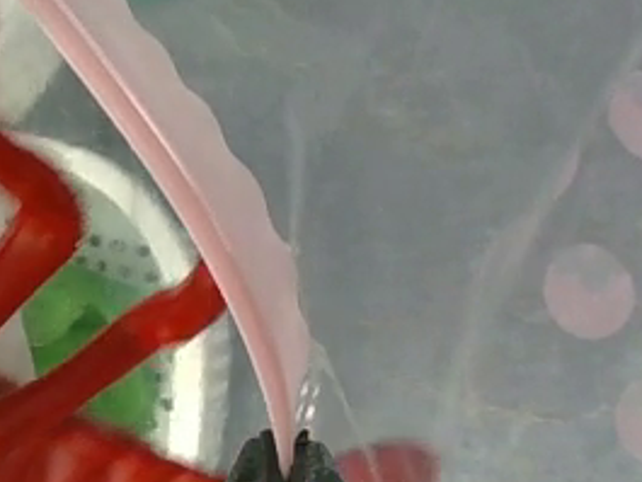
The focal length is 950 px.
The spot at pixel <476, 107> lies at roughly 37.8cm from the camera.
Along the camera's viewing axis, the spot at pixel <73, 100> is 41.6cm out.
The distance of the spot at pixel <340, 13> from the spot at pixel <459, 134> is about 7.1cm.
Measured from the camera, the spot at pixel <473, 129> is 37.8cm away.
